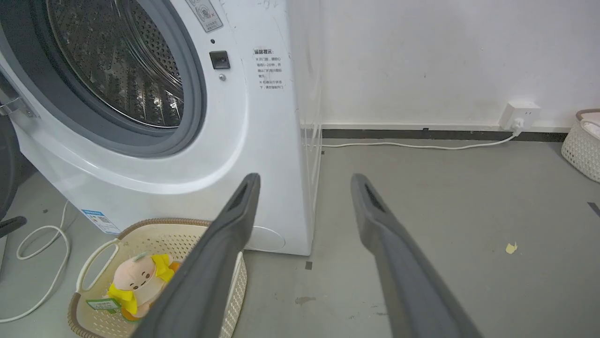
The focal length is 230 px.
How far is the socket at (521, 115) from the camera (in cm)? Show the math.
Physical size: about 11.5 cm
Endpoints: (502, 115), (538, 116)
Size in pixels = sqrt((538 - 502)^2 + (116 - 115)^2) = 36 px
Depth = focal length * physical size / size in pixels = 230 * 11.5 / 36 = 73.5 cm
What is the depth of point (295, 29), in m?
0.255
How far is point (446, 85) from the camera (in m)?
0.747
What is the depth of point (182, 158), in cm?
41.9
